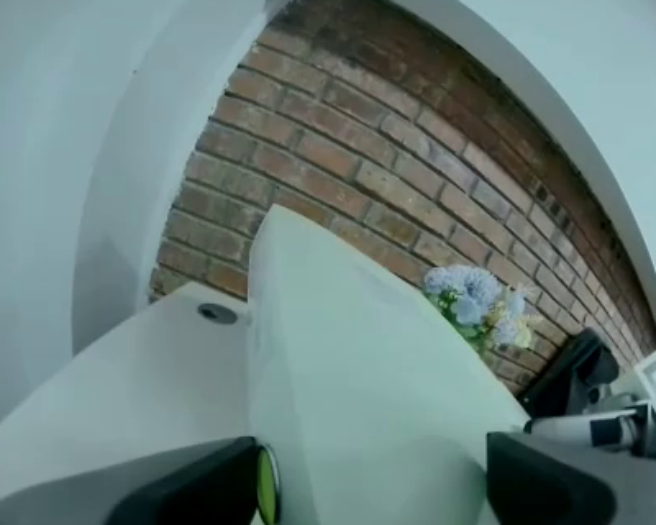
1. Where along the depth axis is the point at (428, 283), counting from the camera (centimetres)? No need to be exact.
About 36 cm from the camera.
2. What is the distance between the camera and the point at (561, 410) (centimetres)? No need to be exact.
About 41 cm from the camera.
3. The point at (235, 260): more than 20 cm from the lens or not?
yes
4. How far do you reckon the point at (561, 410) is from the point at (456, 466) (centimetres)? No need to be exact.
They're about 75 cm apart.
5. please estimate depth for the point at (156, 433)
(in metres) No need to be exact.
About 0.16 m from the camera.
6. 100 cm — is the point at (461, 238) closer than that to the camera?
yes
